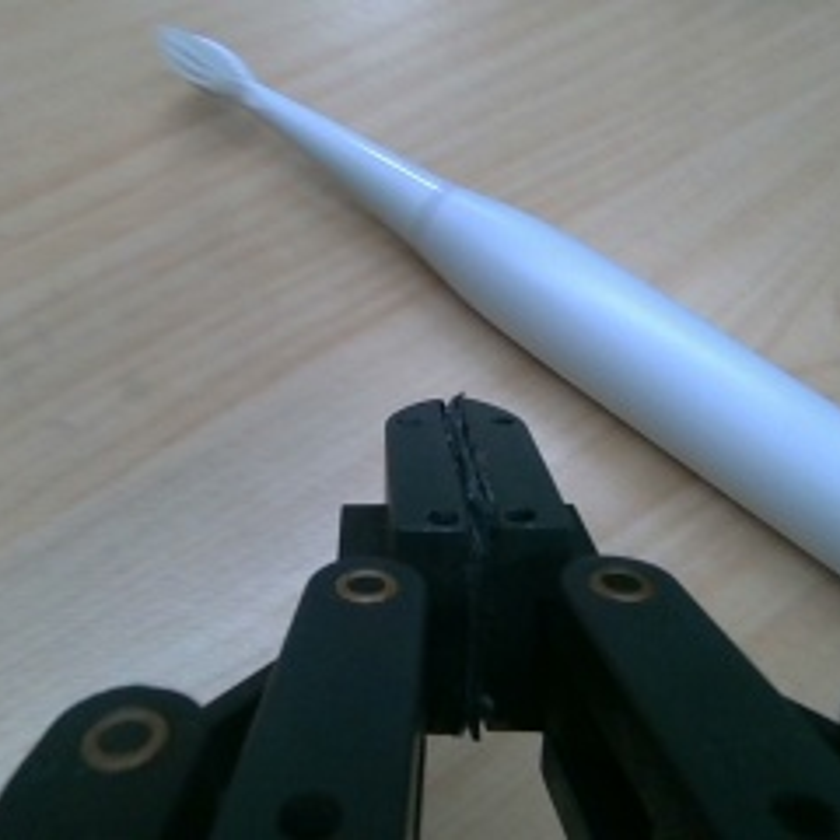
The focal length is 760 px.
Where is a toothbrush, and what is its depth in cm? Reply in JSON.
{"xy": [677, 358], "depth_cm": 14.3}
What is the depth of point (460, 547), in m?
0.08
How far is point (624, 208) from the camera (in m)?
0.18
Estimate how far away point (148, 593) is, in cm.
14.2
